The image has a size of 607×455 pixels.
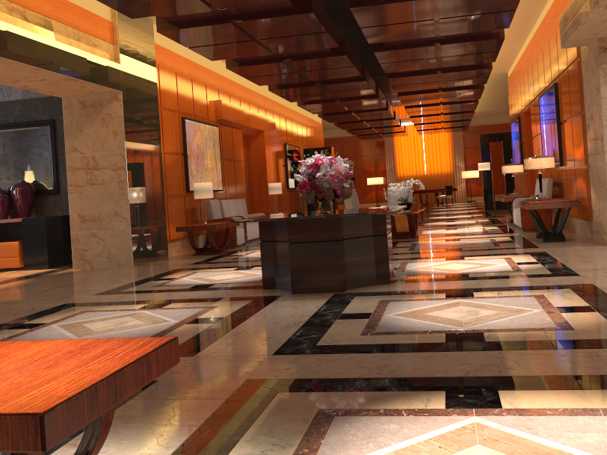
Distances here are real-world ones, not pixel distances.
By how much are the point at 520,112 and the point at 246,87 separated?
23.6 feet

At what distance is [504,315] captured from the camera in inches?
185

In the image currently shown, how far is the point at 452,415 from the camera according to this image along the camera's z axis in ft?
9.13

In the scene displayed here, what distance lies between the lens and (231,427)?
9.31ft

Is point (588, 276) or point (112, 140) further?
point (112, 140)

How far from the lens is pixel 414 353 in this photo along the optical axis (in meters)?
3.85

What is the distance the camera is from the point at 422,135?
33.1m

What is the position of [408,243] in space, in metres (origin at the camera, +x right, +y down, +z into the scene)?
(1.76, 0.27, 11.08)

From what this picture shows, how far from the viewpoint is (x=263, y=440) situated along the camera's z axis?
267cm

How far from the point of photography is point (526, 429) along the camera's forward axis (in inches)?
101

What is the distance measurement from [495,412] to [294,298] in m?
3.50

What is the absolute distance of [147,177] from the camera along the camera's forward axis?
11006 millimetres

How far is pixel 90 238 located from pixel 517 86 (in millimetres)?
11760

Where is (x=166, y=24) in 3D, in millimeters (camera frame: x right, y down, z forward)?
(-1855, -2748, 8836)

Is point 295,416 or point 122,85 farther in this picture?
point 122,85

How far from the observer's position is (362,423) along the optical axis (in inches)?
109

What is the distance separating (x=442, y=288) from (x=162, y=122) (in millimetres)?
7252

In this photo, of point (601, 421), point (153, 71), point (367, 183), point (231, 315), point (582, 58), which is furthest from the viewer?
point (367, 183)

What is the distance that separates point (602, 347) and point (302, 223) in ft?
10.6

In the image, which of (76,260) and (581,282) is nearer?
(581,282)

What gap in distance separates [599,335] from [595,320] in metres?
0.43

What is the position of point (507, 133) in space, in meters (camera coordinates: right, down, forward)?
(6.60, -3.05, 21.21)

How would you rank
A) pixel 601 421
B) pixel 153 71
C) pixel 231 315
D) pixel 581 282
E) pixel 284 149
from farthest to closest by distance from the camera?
1. pixel 284 149
2. pixel 153 71
3. pixel 581 282
4. pixel 231 315
5. pixel 601 421
